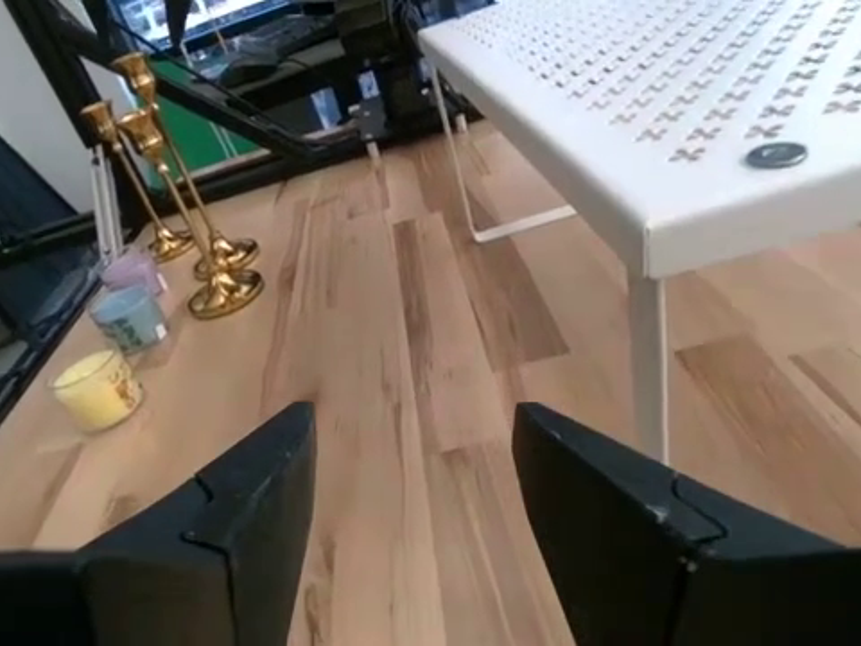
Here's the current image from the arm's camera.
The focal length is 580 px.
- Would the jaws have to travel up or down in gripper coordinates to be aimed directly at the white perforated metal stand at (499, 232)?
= down
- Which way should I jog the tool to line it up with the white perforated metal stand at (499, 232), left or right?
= right
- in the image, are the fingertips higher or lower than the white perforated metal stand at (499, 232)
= lower
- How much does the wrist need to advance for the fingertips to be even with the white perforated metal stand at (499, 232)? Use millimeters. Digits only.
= 349
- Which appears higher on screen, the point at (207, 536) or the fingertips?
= the fingertips
